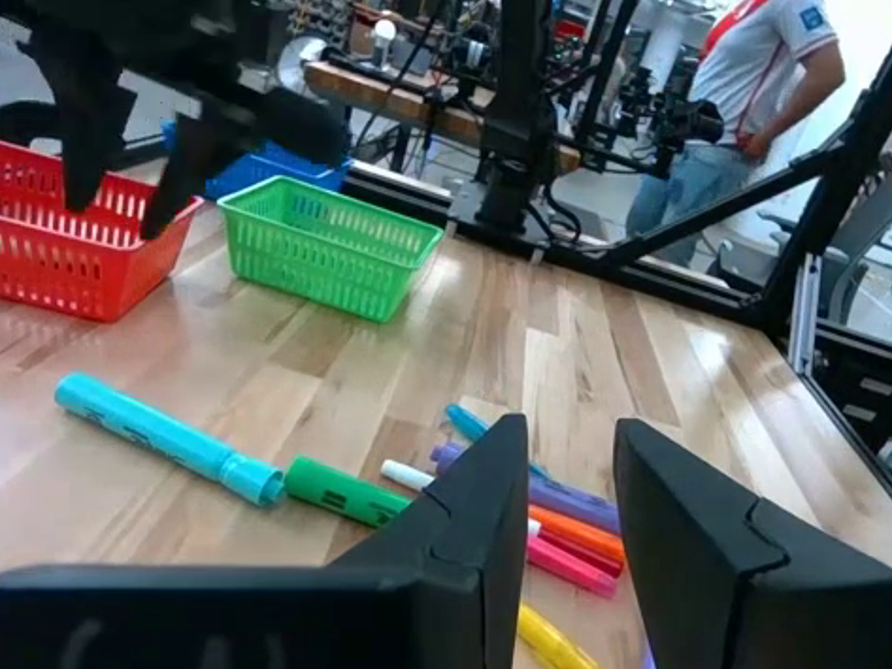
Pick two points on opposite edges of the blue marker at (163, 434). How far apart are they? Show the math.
Real span: about 12.5 cm
Edges: (59, 383), (282, 493)
Apparent span = sqrt((282 - 59)^2 + (493 - 383)^2) = 249 px
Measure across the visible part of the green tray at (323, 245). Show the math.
Real span: about 14.4 cm
Edges: (225, 214), (412, 276)
Apparent span = sqrt((412 - 225)^2 + (276 - 214)^2) = 197 px
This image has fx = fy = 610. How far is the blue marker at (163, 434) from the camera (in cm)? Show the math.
Depth = focal length * real span / apparent span = 610 * 12.5 / 249 = 30.6 cm
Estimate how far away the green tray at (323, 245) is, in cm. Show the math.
Depth = focal length * real span / apparent span = 610 * 14.4 / 197 = 44.6 cm
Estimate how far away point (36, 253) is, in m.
0.35
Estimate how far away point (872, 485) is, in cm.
51.7
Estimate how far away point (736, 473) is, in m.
0.46
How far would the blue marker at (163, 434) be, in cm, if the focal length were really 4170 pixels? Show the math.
Depth = focal length * real span / apparent span = 4170 * 12.5 / 249 = 209.3 cm
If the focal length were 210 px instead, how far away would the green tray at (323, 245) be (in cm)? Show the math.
Depth = focal length * real span / apparent span = 210 * 14.4 / 197 = 15.4 cm
